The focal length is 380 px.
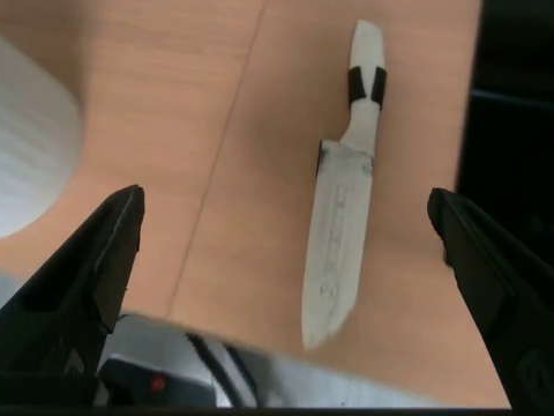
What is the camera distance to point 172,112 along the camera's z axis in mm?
353

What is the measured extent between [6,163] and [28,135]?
27mm

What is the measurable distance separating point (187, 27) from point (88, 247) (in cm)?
35.4

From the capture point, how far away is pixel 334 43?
0.368m

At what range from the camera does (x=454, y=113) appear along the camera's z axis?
337mm

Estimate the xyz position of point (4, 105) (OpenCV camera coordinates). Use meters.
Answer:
(-0.191, -0.071, 0.253)

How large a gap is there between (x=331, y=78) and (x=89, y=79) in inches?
9.49

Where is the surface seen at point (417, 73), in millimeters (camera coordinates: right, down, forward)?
(129, -124, 352)

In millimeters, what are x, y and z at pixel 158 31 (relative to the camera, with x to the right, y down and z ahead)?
(-123, -183, 384)

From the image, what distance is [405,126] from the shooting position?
0.336m

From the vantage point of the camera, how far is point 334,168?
31.1 cm

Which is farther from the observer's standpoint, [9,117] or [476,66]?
[476,66]

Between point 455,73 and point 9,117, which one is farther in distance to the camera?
point 455,73

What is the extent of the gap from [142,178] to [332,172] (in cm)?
16.8

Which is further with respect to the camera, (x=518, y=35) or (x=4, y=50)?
(x=518, y=35)

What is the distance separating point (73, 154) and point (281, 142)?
186 mm

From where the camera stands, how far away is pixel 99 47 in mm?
382

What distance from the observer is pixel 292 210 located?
31.8 centimetres

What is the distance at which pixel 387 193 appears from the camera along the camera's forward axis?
0.319 m

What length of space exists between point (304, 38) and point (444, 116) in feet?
0.501

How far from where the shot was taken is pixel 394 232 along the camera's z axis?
30.8cm
